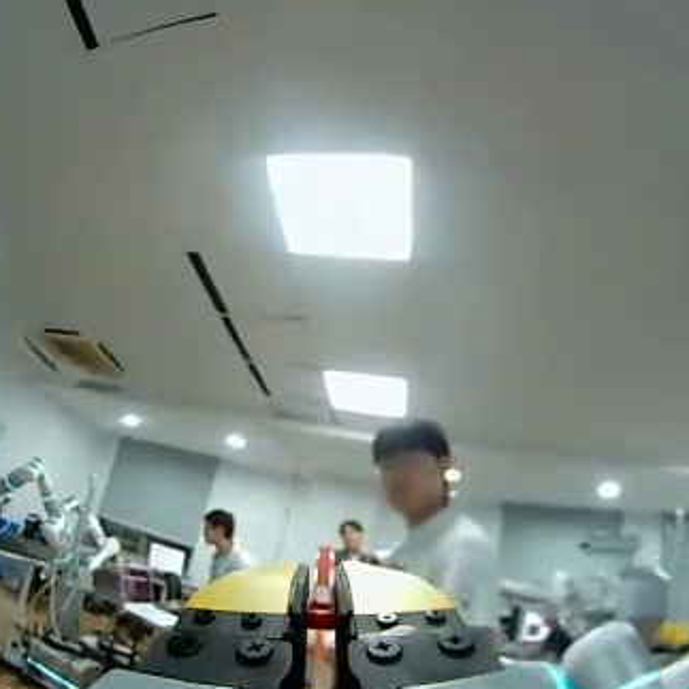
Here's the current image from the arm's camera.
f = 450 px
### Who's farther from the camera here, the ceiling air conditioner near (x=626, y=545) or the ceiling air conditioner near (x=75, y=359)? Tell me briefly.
Farther: the ceiling air conditioner near (x=75, y=359)

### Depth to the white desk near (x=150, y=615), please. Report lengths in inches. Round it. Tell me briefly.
It's 80 inches away.

